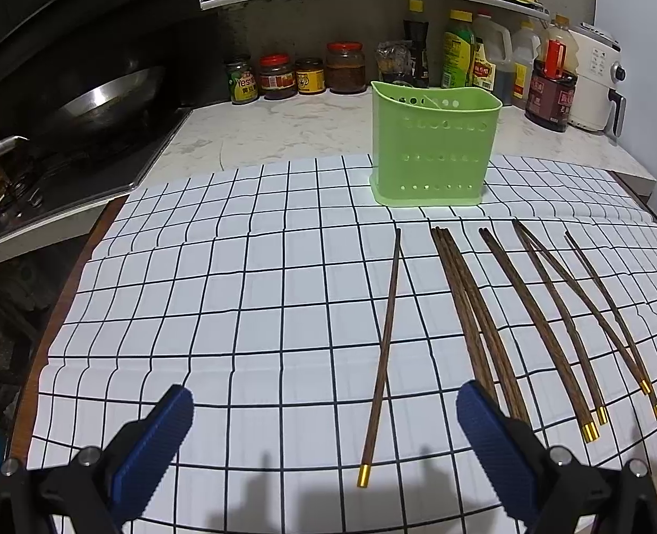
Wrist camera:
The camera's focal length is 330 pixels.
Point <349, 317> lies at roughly eleven inches from the camera.
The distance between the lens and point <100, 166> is twenty-two inches.
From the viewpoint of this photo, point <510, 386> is eight inches away.
